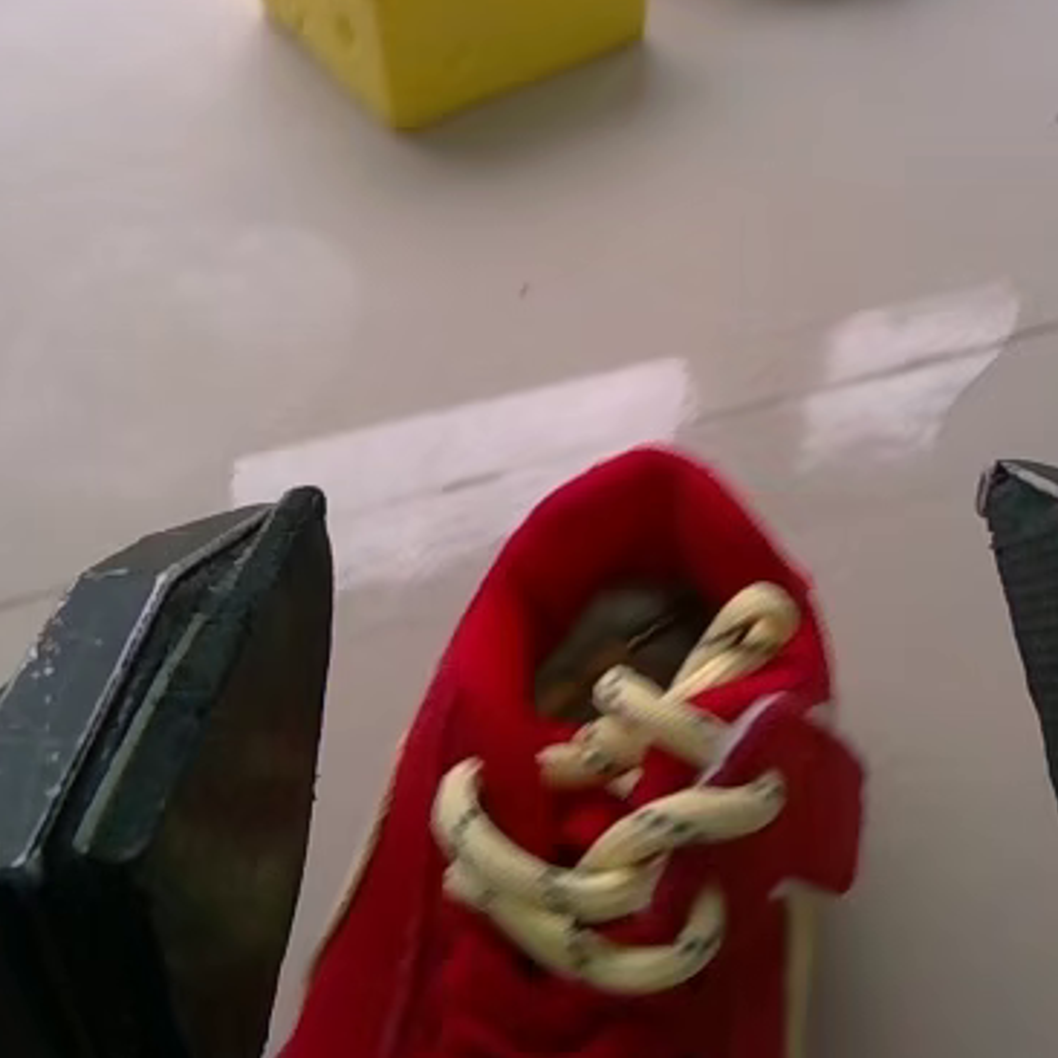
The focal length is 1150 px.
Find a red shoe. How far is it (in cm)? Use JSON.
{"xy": [565, 955], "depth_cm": 14.0}
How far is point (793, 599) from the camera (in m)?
0.160
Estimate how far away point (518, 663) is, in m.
0.170
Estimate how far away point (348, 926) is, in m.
0.163
